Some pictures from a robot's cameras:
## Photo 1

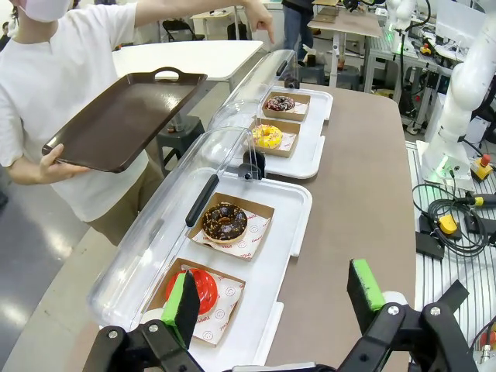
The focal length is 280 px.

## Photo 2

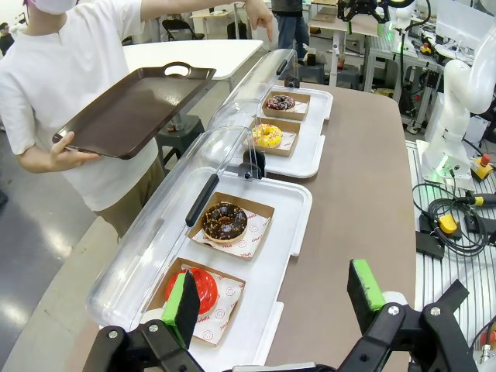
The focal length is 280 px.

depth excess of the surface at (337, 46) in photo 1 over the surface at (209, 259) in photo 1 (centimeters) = 144
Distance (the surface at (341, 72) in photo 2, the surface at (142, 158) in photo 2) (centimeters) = 210
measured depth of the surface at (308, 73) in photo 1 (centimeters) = 236
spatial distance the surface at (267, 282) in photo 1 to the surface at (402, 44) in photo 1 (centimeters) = 218
